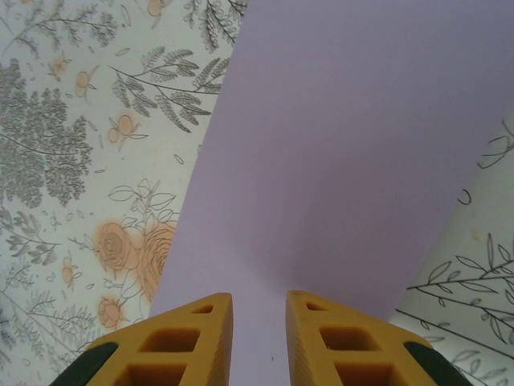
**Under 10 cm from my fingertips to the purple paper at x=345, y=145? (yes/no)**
Yes

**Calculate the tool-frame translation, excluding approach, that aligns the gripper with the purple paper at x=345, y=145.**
Right: 3.0 cm, up: 3.8 cm

